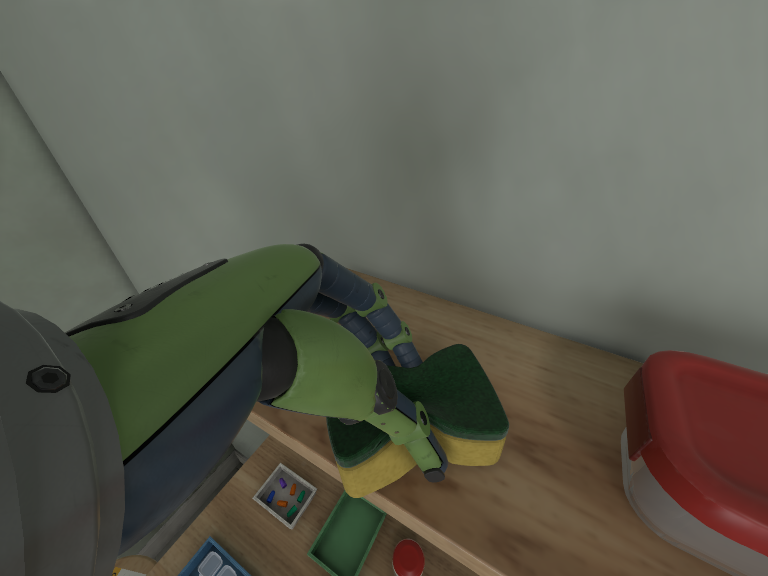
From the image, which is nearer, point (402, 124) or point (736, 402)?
point (736, 402)

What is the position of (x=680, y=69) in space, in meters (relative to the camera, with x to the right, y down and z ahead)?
(0.165, -0.121, 0.169)

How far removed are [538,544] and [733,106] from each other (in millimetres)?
261

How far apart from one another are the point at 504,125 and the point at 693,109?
0.103 m

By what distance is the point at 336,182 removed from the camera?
328 mm

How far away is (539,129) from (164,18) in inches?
15.92

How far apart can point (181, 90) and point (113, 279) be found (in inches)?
28.73

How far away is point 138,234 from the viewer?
675 millimetres

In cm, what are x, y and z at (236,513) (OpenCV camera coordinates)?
(-33.5, 51.2, 68.9)

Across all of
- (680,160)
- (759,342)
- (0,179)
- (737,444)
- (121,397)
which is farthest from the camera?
(0,179)

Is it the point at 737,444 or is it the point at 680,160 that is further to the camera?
the point at 680,160

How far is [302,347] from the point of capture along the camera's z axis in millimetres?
80

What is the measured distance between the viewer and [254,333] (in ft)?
0.235

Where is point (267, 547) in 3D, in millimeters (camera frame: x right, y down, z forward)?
(-246, 547, 640)

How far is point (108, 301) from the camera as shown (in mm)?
852

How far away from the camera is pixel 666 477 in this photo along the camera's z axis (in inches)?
5.43

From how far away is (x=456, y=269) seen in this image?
0.310 m

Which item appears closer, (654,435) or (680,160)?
(654,435)

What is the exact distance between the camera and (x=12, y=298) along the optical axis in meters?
0.689

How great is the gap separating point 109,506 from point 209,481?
1768mm

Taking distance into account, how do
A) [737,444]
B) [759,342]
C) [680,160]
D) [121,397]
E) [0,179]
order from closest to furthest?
[121,397] → [737,444] → [680,160] → [759,342] → [0,179]

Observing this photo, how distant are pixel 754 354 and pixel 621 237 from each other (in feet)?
0.420

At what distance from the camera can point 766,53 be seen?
0.499 ft
